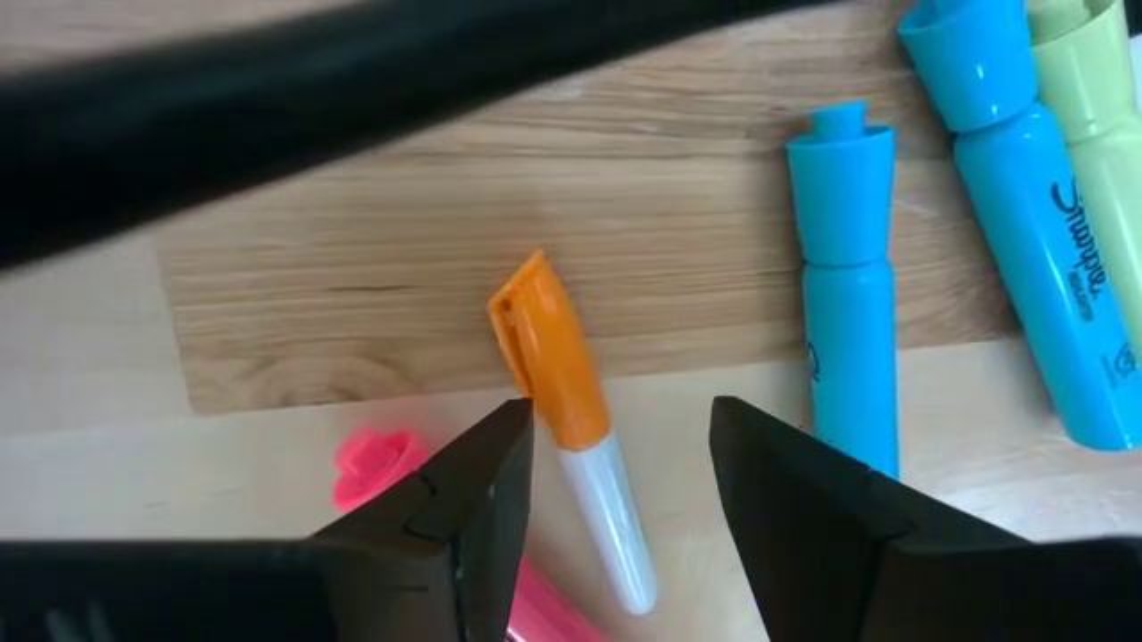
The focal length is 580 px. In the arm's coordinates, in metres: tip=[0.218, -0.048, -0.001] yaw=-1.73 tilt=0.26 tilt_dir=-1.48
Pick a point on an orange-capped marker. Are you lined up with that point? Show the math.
Orange-capped marker: at (537, 327)
Where the gripper would land: (615, 410)
Offset right in the picture: about -0.016 m
Offset up in the picture: about 0.020 m
Picture right, in the arm's axes = (cos(yaw), sin(yaw)) = (cos(-1.73), sin(-1.73)) = (-0.159, -0.987)
Picture up, in the arm's axes = (-sin(yaw), cos(yaw)) = (0.987, -0.159)
Move = offset right * picture right + offset up * picture up = -0.016 * (-0.159, -0.987) + 0.020 * (0.987, -0.159) = (0.022, 0.013) m
Goal = tip + move = (0.218, -0.048) + (0.022, 0.013) = (0.240, -0.035) m
Distance to move = sqrt(0.022^2 + 0.013^2) = 0.026 m
Lined up (within 0.02 m)? 0.026 >= 0.02, so no
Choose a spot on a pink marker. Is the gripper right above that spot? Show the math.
Pink marker: at (379, 455)
Where the gripper would land: (615, 410)
Offset right in the picture: about -0.047 m
Offset up in the picture: about -0.006 m
Picture right, in the arm's axes = (cos(yaw), sin(yaw)) = (cos(-1.73), sin(-1.73)) = (-0.159, -0.987)
Picture up, in the arm's axes = (-sin(yaw), cos(yaw)) = (0.987, -0.159)
Move = offset right * picture right + offset up * picture up = -0.047 * (-0.159, -0.987) + (-0.006) * (0.987, -0.159) = (0.002, 0.047) m
Goal = tip + move = (0.218, -0.048) + (0.002, 0.047) = (0.220, -0.001) m
Distance to move = sqrt(0.002^2 + 0.047^2) = 0.047 m
Lined up (within 0.02 m)? 0.047 >= 0.02, so no
